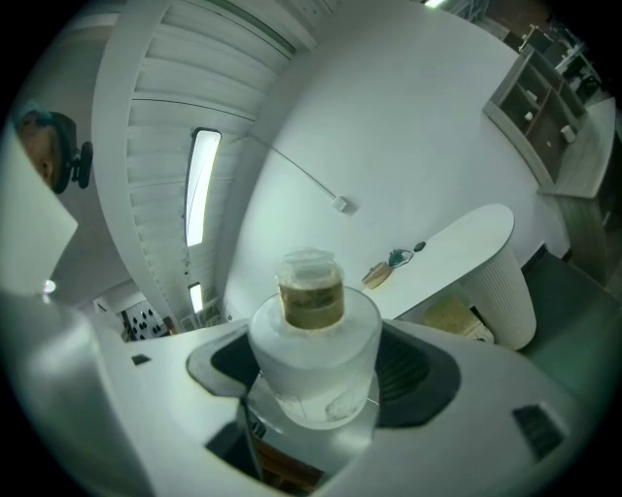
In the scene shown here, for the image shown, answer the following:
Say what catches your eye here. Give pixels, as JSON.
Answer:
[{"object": "small bottle", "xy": [313, 348]}]

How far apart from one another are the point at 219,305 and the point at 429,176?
479.1 centimetres

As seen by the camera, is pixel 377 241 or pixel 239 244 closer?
pixel 377 241

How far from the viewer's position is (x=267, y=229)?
151.6 cm

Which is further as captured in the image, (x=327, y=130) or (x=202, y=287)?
(x=202, y=287)

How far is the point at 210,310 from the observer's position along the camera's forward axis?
3389 mm

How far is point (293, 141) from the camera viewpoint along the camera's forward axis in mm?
1059

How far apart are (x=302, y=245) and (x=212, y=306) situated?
3672mm

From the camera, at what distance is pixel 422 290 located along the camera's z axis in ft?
1.55

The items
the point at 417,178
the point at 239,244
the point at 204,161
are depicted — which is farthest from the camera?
the point at 239,244

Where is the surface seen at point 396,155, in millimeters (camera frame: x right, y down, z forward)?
(505, -561, 745)

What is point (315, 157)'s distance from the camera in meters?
1.02

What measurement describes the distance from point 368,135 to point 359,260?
883mm

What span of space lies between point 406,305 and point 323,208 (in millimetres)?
869

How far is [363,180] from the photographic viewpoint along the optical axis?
2.944 feet

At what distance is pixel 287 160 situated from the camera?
1149mm

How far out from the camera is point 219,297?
3265 mm

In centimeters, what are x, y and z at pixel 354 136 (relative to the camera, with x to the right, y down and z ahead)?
(27.2, -74.3, 82.7)
